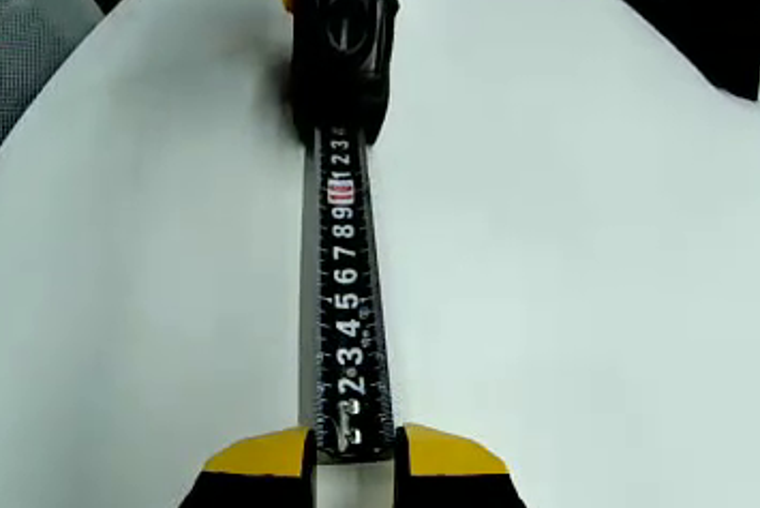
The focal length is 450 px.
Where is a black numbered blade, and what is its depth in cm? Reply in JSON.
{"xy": [354, 408], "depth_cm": 12.6}
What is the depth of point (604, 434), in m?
0.131
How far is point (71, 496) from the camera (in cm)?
10.4
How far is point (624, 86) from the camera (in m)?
0.291
